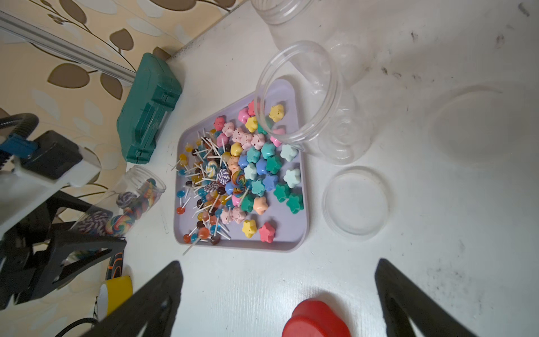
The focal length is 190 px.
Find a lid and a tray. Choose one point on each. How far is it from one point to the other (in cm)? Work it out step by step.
Lid: at (354, 199), depth ≈ 20.3 cm
Tray: at (290, 225), depth ≈ 24.4 cm
Gap across the image ≈ 7.5 cm
Depth gap = 24.4 - 20.3 = 4.1 cm
Total distance = √(gap across the image² + depth gap²) = √(7.5² + 4.1²) = 8.5 cm
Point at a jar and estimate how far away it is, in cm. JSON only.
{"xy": [326, 106], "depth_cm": 11.7}
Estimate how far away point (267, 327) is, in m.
0.24
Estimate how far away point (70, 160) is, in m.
0.20
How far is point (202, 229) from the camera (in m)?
0.34
